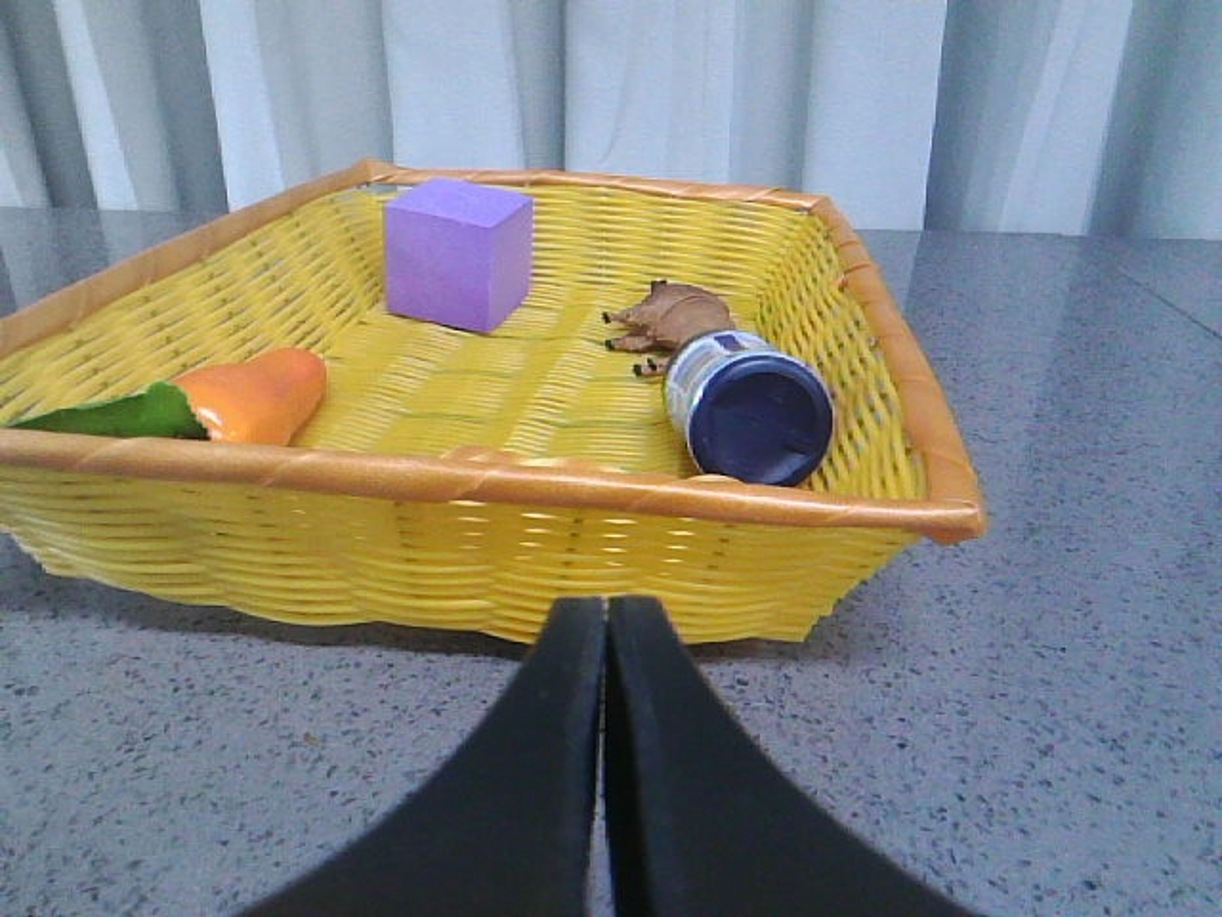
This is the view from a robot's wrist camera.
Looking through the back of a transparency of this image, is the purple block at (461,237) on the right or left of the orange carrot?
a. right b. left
b
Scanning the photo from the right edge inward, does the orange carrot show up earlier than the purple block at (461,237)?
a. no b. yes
a
